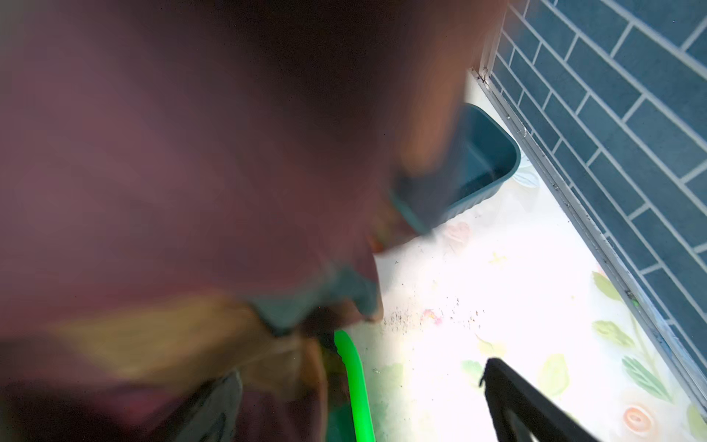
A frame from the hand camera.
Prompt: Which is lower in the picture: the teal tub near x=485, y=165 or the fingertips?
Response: The fingertips

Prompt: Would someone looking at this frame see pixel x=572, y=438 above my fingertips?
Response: No

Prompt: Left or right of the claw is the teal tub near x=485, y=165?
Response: right

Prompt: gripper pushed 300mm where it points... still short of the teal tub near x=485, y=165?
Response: Yes

